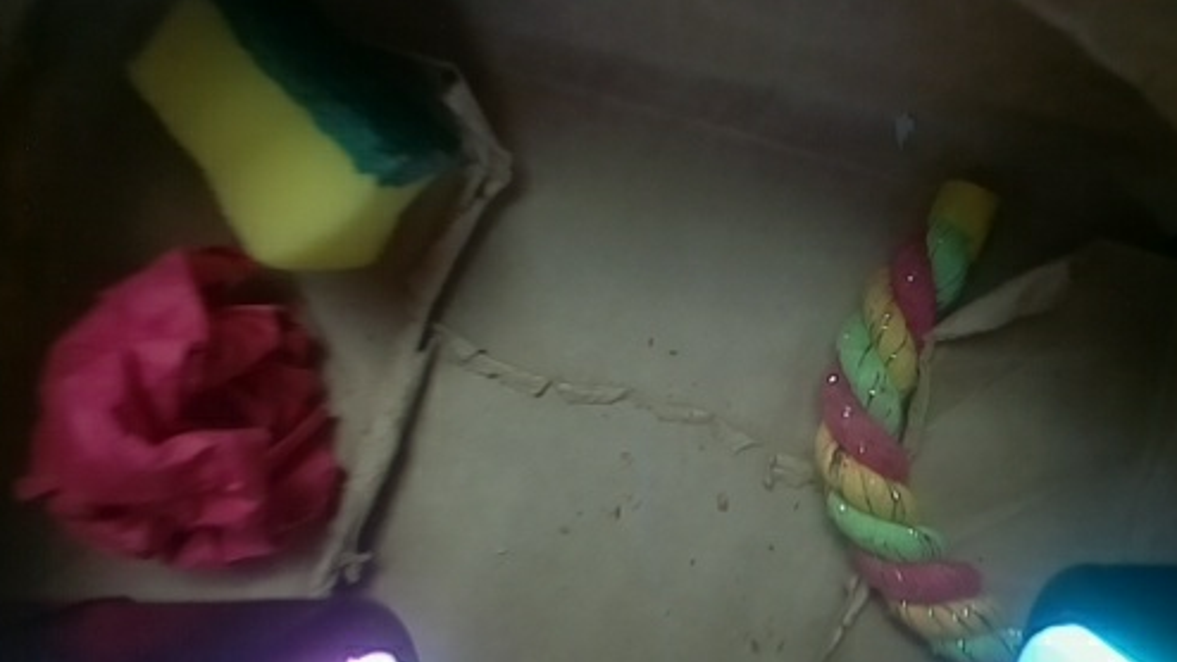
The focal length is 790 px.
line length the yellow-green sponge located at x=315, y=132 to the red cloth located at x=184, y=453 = 5.8 centimeters.
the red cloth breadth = 5.4 centimeters.
